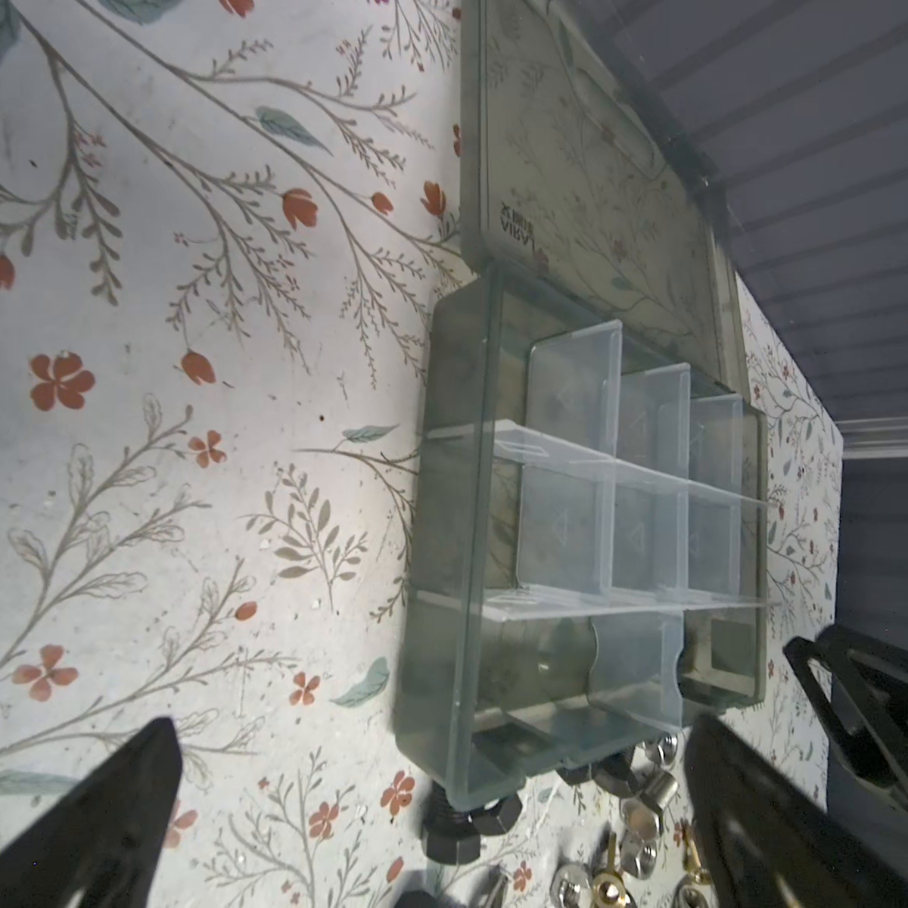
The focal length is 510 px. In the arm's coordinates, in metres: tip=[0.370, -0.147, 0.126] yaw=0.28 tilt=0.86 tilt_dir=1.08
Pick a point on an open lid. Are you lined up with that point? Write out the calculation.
Open lid: pixel (593, 197)
Spot straight below the gripper: (227, 638)
Offset right in the image ≈ 0.223 m
Offset up in the image ≈ 0.235 m
Image right, in the arm's axes = (cos(yaw), sin(yaw)) = (cos(0.28), sin(0.28)) = (0.961, 0.276)
Image up, in the arm's axes = (-sin(yaw), cos(yaw)) = (-0.276, 0.961)
Move = offset right · image right + offset up · image up = 0.223 · (0.961, 0.276) + 0.235 · (-0.276, 0.961) = (0.149, 0.287) m
New position = tip + move = (0.370, -0.147) + (0.149, 0.287) = (0.519, 0.140) m
Distance to move = √(0.149² + 0.287²) = 0.323 m
Lined up (within 0.02 m)? 0.323 ≥ 0.02, so no
